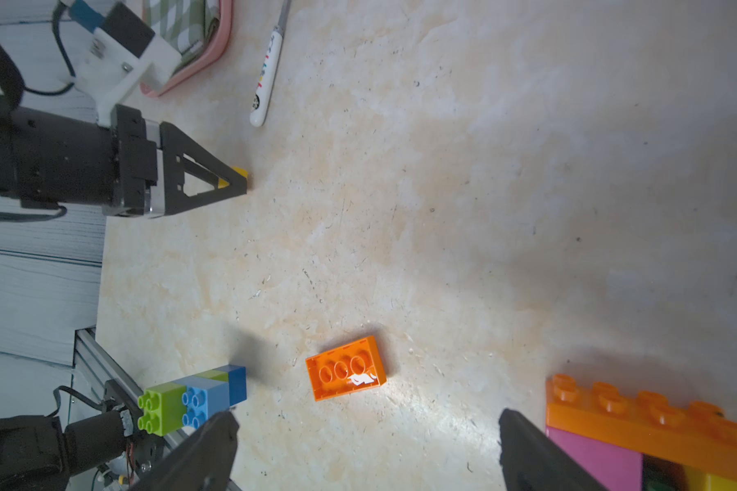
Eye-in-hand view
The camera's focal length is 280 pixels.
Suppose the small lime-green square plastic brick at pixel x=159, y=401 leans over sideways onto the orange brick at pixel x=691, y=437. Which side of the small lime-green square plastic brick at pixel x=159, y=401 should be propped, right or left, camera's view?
right
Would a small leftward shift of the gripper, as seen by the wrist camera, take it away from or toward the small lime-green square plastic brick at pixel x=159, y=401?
toward
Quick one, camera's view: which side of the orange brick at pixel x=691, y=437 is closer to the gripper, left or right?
left
